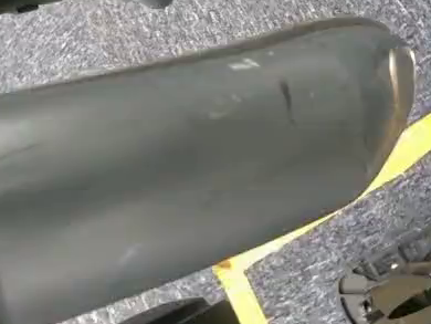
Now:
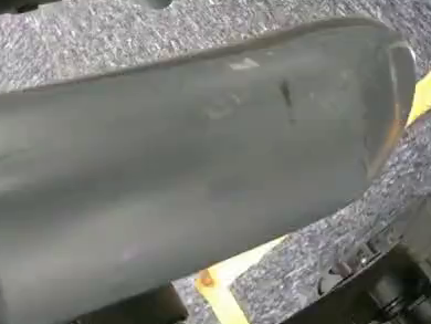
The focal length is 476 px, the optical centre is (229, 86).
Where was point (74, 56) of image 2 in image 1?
[107, 17]
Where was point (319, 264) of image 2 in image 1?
[343, 262]
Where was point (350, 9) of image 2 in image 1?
out of view
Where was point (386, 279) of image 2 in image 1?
out of view
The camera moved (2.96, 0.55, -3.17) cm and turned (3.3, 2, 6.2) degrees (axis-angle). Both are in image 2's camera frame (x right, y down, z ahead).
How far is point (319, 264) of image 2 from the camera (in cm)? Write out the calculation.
In image 1: (343, 262)
Lens distortion: small
With the camera's turn undone = (343, 262) rotated by (-3.3, -2, -6.2) degrees = (348, 279)
Shift in x = 348 - 319 = 29 px
Pixels from centre = 348 - 229 = 119 px
Depth = (focal length * move right - pixels from centre * move ahead) / shift = (476 * 2.96 - 119 * (-3.17)) / 29 = (1408.96 - (-377.23)) / 29 = 1786.19 / 29 = 61.6 cm
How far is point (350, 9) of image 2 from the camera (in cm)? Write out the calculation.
In image 1: out of view, so can't triangulate
Depth by eye ≈ 62.2 cm
